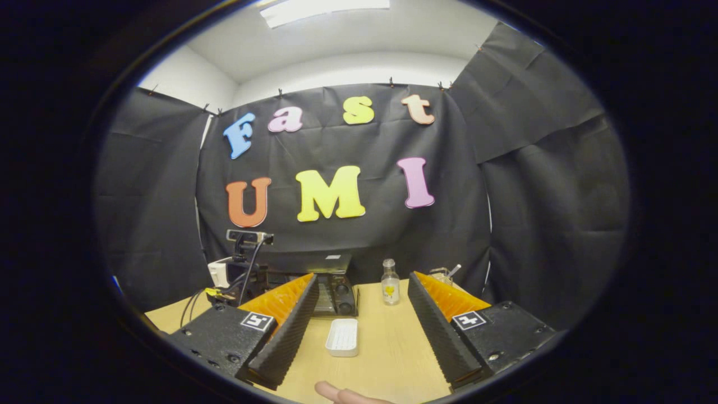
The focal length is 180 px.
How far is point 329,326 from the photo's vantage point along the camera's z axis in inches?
16.57

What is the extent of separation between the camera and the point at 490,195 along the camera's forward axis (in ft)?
2.64

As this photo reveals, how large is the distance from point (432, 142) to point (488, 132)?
0.35 meters

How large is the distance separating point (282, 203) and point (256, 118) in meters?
0.73

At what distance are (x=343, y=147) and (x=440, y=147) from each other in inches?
21.69

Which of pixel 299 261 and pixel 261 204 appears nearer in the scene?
pixel 299 261

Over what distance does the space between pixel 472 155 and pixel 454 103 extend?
470 mm

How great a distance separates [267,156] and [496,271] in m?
1.52

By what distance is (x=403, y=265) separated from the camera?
0.87 meters

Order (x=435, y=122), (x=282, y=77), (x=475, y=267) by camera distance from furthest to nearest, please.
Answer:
(x=282, y=77), (x=435, y=122), (x=475, y=267)

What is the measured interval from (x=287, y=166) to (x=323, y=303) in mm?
811

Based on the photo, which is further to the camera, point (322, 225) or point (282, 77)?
point (282, 77)

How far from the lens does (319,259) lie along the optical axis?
63.2 centimetres

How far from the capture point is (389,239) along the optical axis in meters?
0.89

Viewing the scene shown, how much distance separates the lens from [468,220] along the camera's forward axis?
2.791 ft

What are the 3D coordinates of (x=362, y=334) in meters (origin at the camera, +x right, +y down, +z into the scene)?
(0.005, 0.401, 0.370)

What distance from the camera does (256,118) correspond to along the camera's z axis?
0.95 meters

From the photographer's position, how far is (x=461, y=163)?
885 millimetres

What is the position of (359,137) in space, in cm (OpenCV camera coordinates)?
(-0.6, -43.5, 96.3)

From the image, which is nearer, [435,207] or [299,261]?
[299,261]

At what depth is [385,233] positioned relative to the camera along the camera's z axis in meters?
0.89

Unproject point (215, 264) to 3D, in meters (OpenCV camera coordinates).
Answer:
(-0.689, 0.320, 0.597)

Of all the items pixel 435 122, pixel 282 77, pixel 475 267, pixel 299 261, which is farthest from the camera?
pixel 282 77
